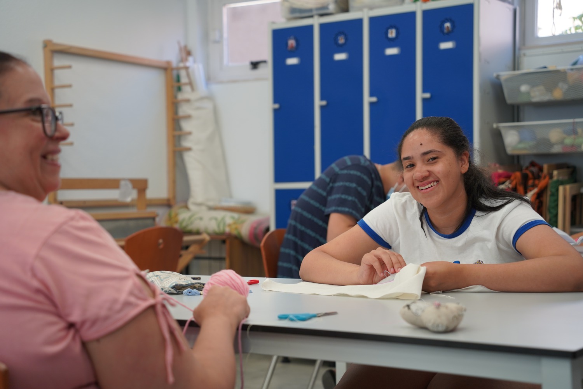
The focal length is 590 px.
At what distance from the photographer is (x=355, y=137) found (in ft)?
12.7

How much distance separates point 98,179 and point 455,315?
10.3ft

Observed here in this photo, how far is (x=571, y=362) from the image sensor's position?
0.81m

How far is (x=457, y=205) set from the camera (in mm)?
1660

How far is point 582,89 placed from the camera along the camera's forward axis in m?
3.30

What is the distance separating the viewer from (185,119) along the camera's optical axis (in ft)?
15.7

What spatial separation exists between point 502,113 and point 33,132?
345 centimetres

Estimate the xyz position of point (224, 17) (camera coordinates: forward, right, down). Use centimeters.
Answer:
(504, -58, -151)

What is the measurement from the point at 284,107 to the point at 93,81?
1.39 m

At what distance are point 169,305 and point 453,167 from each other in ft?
2.88

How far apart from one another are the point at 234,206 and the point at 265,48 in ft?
4.53

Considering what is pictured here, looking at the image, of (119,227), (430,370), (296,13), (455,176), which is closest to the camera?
(430,370)

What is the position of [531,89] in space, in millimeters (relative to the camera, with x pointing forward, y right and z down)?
(3451, 1404, -616)

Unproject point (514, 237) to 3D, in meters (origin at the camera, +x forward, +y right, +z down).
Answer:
(1.53, 0.58, 0.11)

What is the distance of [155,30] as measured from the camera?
4.71m

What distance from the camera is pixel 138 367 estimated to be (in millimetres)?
750

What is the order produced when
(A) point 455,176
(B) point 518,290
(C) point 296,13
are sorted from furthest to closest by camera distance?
(C) point 296,13 > (A) point 455,176 > (B) point 518,290

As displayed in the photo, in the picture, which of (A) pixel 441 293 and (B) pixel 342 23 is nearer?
(A) pixel 441 293

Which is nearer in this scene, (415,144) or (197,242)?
(415,144)

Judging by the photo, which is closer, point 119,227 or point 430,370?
point 430,370

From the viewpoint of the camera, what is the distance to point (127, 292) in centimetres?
74

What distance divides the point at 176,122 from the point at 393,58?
1969 mm

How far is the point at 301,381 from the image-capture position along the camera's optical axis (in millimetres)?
3166
